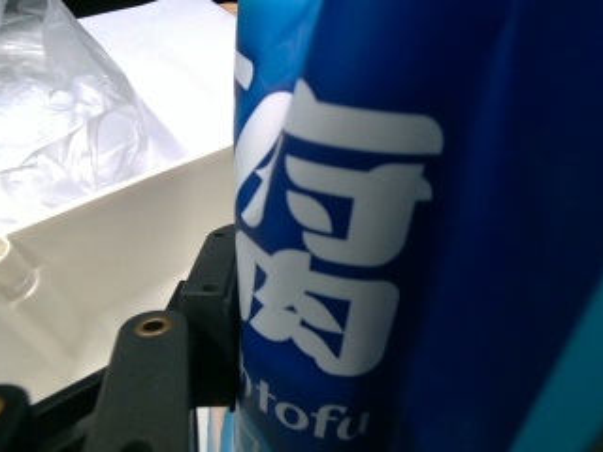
Tell me the distance from the viewpoint to the blue pouch near (455, 215). (Unit: m) A rough figure will do.
Answer:
approximately 0.05 meters
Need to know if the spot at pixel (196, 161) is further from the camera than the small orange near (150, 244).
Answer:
no small orange in view
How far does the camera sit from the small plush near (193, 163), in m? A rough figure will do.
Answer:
no small plush visible
Compute the depth of the spot at pixel (325, 277) in camera coordinates. (Unit: m) A rough figure will do.
Answer:
approximately 0.05 meters
